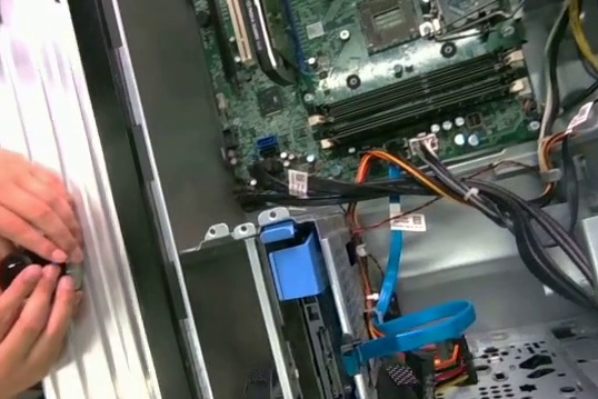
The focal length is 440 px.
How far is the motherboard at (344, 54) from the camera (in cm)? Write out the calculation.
Physical span ≈ 25.3 cm
Opposite edges: (209, 65), (522, 40)
Span in the image = sqrt((522 - 209)^2 + (65 - 40)^2) = 314 px
Depth = focal length * physical span / span in the image = 440 * 25.3 / 314 = 35.5 cm
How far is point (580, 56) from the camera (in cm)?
29.2
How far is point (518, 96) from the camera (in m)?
0.32
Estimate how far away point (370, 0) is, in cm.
34.8
